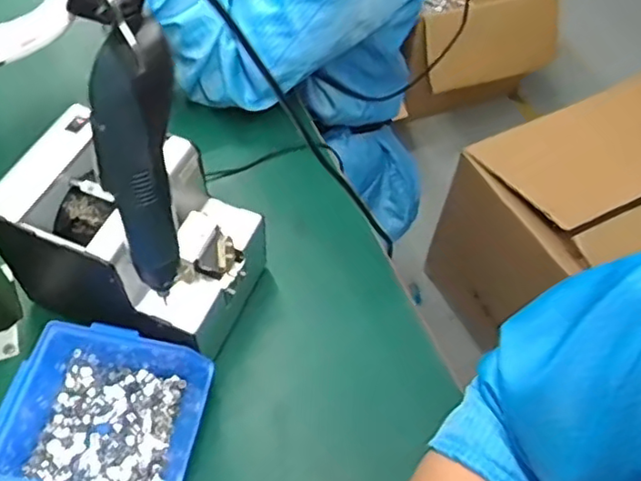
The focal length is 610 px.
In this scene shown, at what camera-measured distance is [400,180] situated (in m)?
1.088

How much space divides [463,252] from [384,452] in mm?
929

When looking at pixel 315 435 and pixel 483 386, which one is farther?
pixel 315 435

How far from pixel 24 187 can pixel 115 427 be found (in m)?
0.205

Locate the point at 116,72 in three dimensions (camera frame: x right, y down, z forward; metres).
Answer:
(-0.096, -0.080, 0.284)

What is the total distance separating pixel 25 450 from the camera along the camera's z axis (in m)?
0.484

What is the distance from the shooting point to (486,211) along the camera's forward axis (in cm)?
126.8

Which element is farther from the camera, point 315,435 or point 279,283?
point 279,283

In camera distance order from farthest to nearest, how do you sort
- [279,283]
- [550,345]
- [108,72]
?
[279,283], [550,345], [108,72]

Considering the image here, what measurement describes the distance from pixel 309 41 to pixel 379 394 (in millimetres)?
377

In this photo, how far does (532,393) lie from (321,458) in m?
0.194

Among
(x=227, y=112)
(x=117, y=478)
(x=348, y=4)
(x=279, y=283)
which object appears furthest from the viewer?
(x=227, y=112)

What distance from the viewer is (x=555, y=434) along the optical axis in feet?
1.240

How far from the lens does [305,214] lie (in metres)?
0.649

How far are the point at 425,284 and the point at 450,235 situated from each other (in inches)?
10.58

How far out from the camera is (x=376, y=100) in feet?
2.935

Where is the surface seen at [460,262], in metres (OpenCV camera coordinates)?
(0.319, 0.049, 1.419)

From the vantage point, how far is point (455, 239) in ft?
4.619

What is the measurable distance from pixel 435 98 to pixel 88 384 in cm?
150.3

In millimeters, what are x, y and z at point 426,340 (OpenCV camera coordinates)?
(99, 93, 581)

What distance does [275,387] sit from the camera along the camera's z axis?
0.532m

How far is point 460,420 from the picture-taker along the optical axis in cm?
45.8
